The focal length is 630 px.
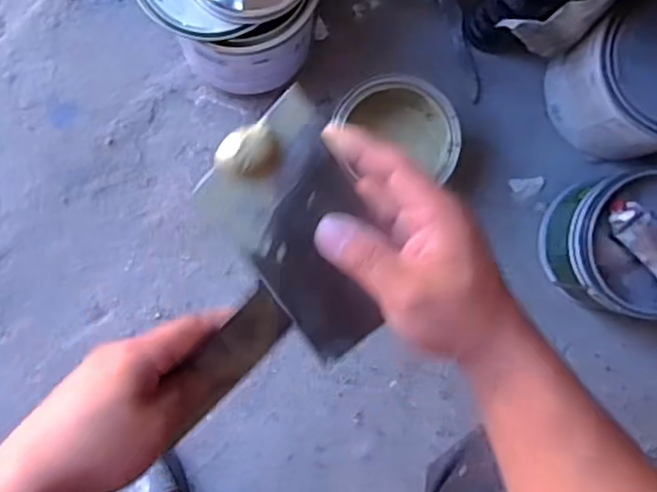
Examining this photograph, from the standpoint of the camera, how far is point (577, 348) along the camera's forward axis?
784 mm

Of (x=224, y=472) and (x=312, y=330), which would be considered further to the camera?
(x=224, y=472)

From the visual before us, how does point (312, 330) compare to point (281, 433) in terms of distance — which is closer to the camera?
point (312, 330)

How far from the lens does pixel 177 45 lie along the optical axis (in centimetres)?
72.9

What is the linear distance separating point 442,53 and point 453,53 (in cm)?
1.2

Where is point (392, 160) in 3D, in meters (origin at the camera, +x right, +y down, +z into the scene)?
(0.031, -0.044, 0.331)

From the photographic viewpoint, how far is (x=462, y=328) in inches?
12.87

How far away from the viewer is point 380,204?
34.7 cm

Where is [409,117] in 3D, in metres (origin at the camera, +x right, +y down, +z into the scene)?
(0.089, -0.147, 0.737)

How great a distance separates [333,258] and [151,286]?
0.449 m

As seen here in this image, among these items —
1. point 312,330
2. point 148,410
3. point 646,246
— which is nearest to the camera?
point 148,410

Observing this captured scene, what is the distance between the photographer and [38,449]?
287 mm

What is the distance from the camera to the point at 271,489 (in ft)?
2.434

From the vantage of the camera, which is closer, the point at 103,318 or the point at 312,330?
the point at 312,330

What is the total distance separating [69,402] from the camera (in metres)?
0.303

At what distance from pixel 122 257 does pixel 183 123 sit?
174 millimetres

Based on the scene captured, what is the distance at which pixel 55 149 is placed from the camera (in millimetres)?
720

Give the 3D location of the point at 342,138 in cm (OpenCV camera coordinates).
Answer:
(0.6, -5.7, 34.0)

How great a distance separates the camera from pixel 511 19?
2.086 feet

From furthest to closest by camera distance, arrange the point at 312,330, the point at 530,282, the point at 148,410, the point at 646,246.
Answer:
the point at 530,282 > the point at 646,246 > the point at 312,330 > the point at 148,410

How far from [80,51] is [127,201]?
0.633 ft

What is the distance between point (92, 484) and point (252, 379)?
1.443 feet

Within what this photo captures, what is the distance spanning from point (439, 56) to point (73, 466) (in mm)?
627
